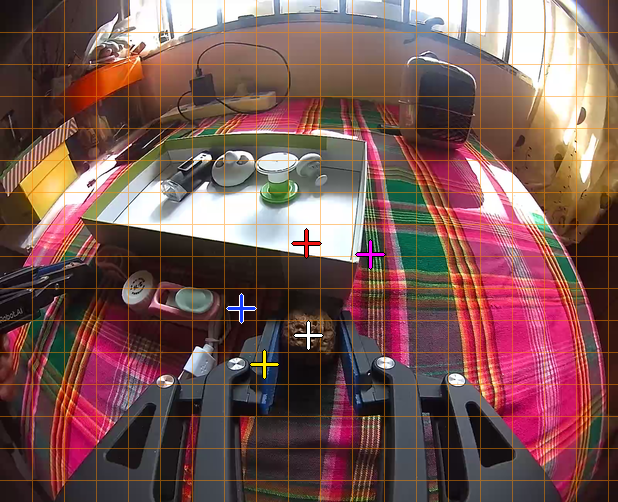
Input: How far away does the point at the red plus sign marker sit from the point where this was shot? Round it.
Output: ~0.16 meters
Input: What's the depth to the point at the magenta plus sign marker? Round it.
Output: ~0.16 meters
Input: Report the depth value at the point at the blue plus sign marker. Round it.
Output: ~0.14 meters
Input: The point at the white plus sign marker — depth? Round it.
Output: ~0.10 meters
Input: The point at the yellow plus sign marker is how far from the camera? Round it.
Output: ~0.08 meters
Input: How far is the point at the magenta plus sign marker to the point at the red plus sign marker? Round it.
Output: ~0.04 meters
